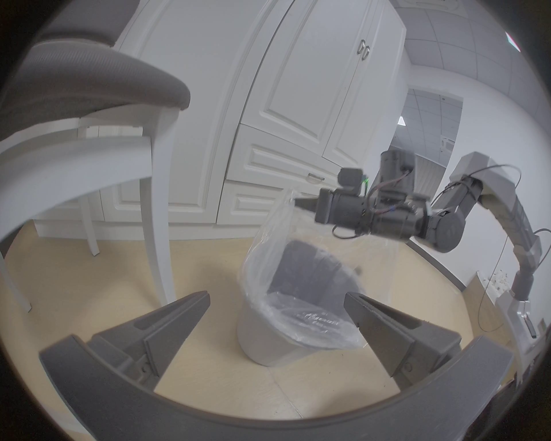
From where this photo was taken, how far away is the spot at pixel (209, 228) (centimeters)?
55.4

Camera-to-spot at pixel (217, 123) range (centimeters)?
36.3

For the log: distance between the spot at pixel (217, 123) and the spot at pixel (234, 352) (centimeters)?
59.7

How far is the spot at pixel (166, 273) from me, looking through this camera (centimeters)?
18.9

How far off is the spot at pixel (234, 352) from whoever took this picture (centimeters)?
26.8

